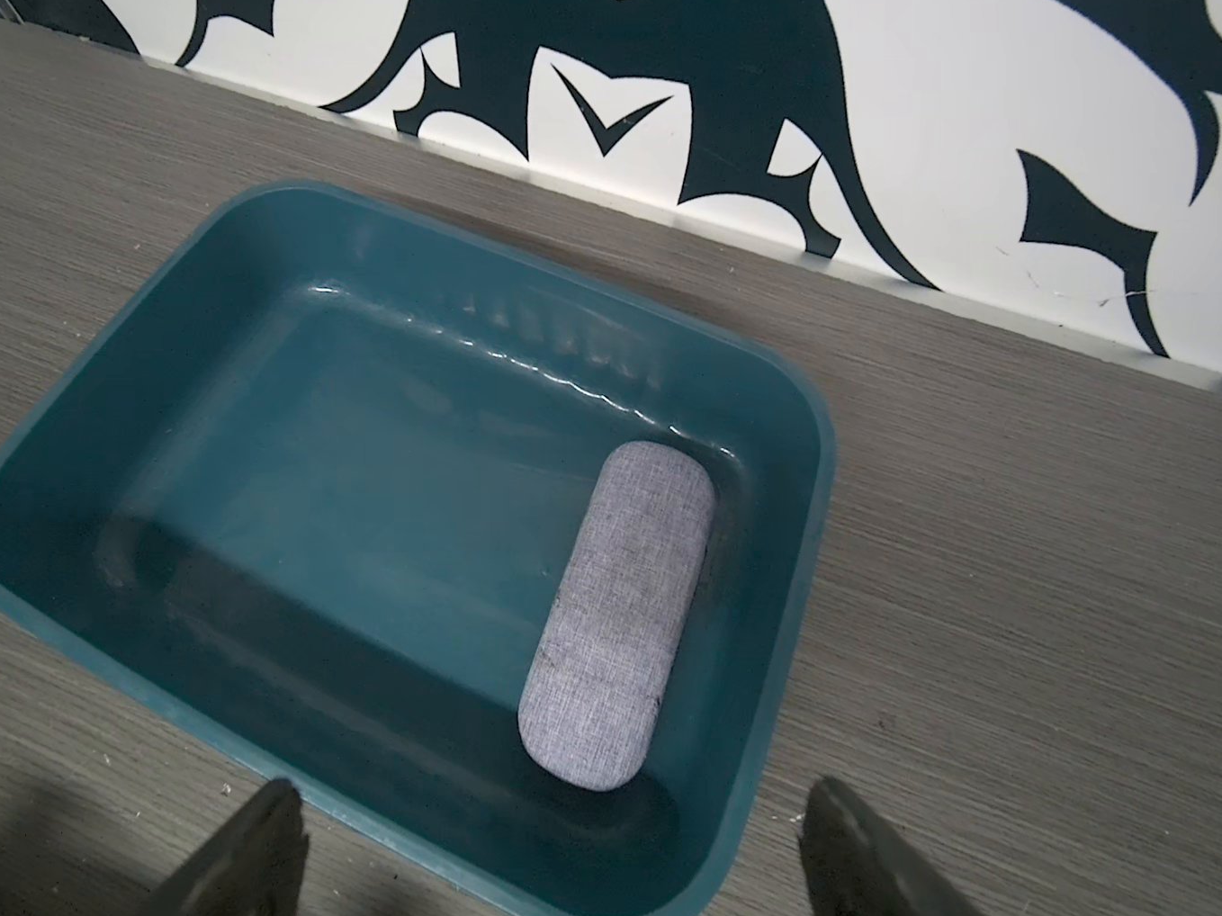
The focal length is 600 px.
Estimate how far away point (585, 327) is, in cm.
32.9
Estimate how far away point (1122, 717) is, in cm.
29.7
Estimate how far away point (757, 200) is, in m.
0.425
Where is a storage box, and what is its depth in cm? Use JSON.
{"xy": [388, 526], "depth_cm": 32.8}
